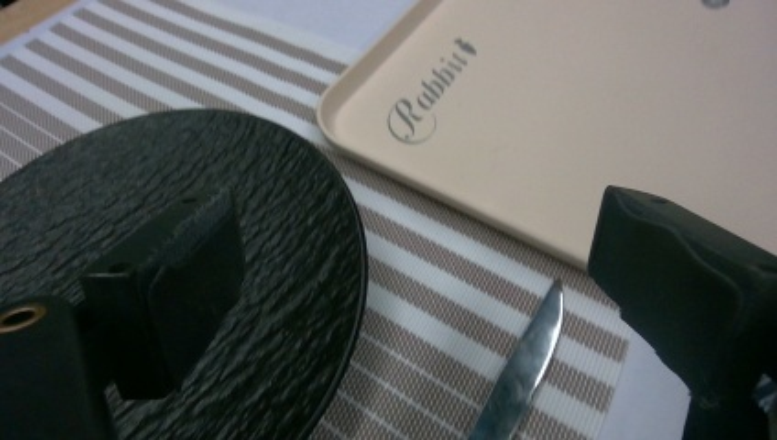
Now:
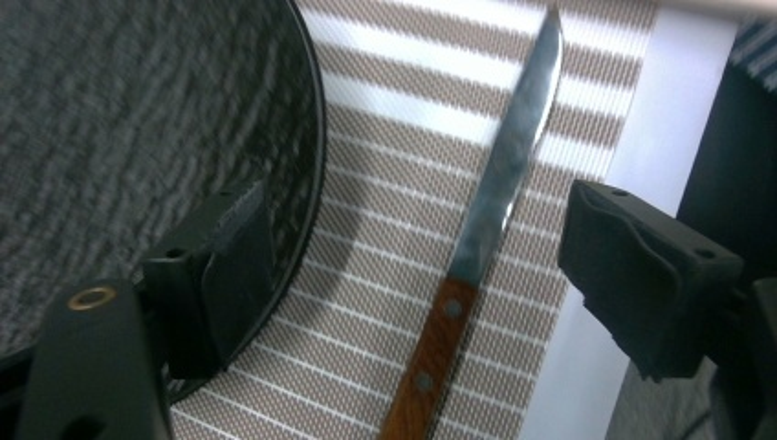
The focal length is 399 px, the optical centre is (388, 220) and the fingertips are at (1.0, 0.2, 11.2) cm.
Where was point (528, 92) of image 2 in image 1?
[532, 342]
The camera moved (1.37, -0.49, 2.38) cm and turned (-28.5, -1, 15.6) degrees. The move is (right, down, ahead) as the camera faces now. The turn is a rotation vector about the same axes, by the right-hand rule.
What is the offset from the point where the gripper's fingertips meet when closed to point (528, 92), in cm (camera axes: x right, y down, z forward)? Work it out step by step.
Same point in image 1: (532, 342)
Lens distortion: small
Corrected for the turn = (532, 342) rotated by (28.5, 1, -15.6) degrees = (540, 97)
Shift in x = 540 - 528 = 12 px
Pixels from centre = 540 - 388 = 152 px
Depth = (focal length * move right - pixels from centre * move ahead) / shift = (399 * 1.37 - 152 * 2.38) / 12 = (546.63 - 361.76) / 12 = 184.87 / 12 = 15.4 cm
Right of the camera = (x - centre x) * depth / focal length = (528 - 388) * 15.4 / 399 = 5.4 cm
Down from the camera = (y - centre y) * depth / focal length = (92 - 220) * 15.4 / 399 = -4.9 cm
From the fingertips = (right, down, depth) - fingertips = (5.4, -4.9, 15.4) - (1.0, 0.2, 11.2) = (4.4, -5.1, 4.2) cm
Between the fingers? no
